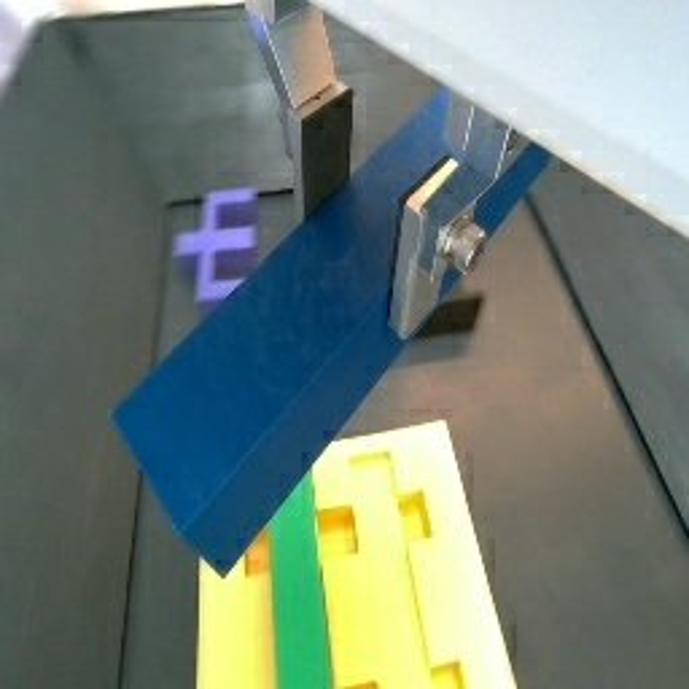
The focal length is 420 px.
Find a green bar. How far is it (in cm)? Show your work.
Position in the image: (302, 649)
Edges: (274, 583), (322, 581)
Size in the image = sqrt((322 - 274)^2 + (583 - 581)^2) = 48 px
Real size: about 3.6 cm
Depth = focal length * real size / size in the image = 420 * 3.6 / 48 = 31.5 cm
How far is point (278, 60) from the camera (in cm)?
13.4
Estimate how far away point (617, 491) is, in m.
0.43
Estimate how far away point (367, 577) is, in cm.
34.0
